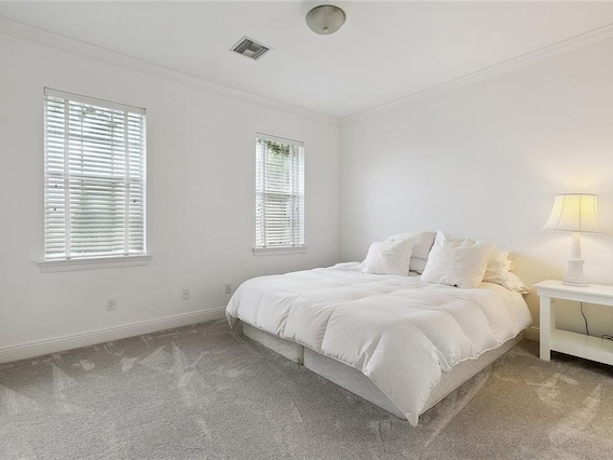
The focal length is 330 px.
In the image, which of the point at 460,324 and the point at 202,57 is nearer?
the point at 460,324

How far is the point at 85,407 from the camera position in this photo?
6.38 ft

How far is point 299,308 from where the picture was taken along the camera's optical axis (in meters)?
2.35

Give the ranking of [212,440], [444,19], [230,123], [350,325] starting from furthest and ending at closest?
1. [230,123]
2. [444,19]
3. [350,325]
4. [212,440]

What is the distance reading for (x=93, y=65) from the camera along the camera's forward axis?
2913 mm

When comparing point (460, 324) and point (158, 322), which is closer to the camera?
point (460, 324)

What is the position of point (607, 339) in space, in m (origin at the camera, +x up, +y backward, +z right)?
(-0.89, -2.72, 2.45)

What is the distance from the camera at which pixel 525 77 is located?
3180 millimetres

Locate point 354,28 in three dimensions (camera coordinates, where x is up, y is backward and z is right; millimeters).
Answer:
(1614, -2642, 383)

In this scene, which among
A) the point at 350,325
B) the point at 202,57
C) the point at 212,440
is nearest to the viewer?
the point at 212,440

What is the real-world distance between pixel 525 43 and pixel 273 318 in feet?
10.4

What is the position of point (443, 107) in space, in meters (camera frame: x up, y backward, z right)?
(1.41, -3.81, 1.57)

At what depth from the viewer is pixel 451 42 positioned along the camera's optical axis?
9.34ft

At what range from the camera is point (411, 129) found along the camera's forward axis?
4104mm

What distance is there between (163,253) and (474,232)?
3.28m

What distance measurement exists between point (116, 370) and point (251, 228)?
2.08m

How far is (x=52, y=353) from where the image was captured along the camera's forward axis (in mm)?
2700

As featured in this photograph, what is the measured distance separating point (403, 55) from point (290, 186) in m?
2.08

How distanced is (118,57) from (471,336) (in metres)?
3.70

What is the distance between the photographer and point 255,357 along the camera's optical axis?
8.71ft

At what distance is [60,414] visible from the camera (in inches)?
73.9

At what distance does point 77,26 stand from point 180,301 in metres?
2.58
